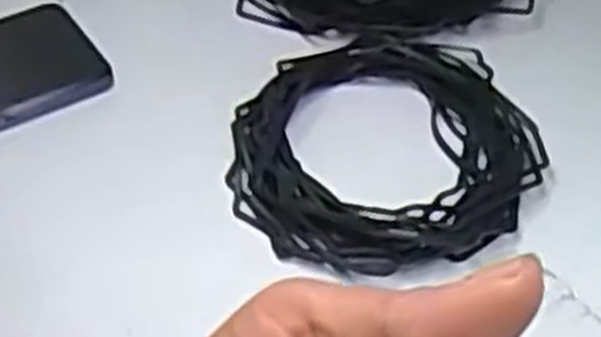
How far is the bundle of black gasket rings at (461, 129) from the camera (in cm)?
46.0
